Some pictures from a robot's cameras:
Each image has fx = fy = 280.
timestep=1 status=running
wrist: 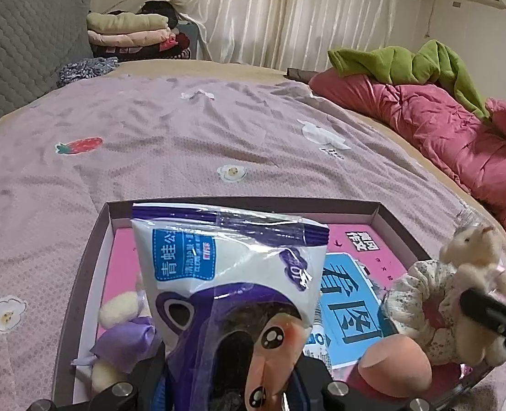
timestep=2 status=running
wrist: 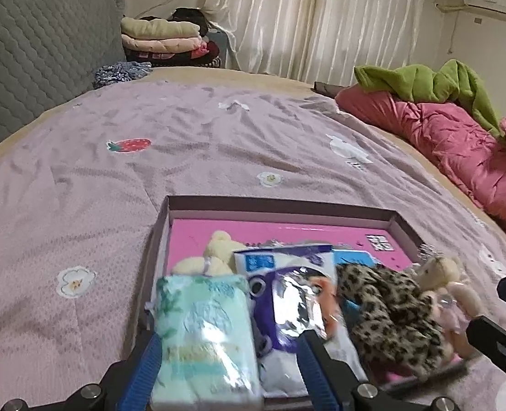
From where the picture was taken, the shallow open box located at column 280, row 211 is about 12.9 inches away.
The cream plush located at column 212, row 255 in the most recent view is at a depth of 8.3 inches.
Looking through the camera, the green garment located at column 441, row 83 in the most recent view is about 33.3 inches away.
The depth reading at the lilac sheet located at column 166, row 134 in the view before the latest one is 16.3 inches.
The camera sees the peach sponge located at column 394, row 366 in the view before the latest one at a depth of 5.1 inches.
